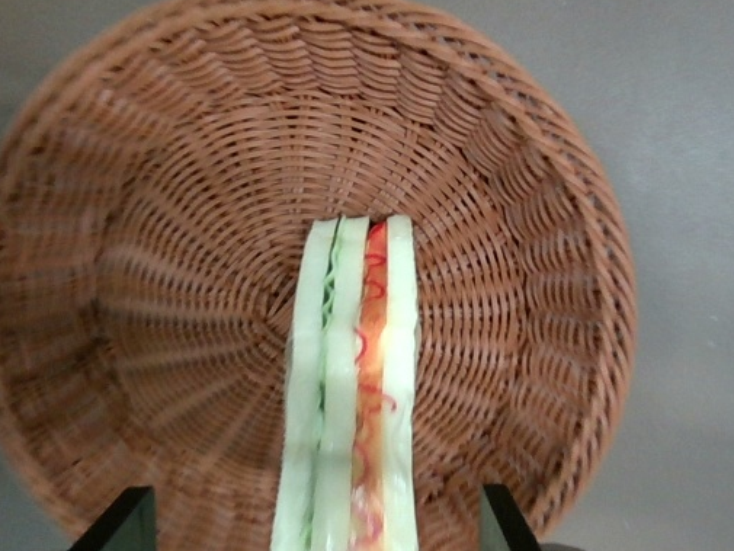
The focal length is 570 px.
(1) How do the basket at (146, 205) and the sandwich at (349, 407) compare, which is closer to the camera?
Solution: The sandwich.
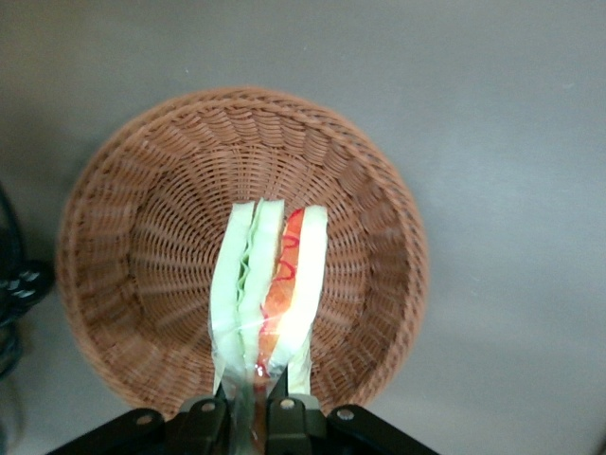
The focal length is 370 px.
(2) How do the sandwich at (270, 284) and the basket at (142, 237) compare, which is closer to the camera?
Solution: The sandwich.
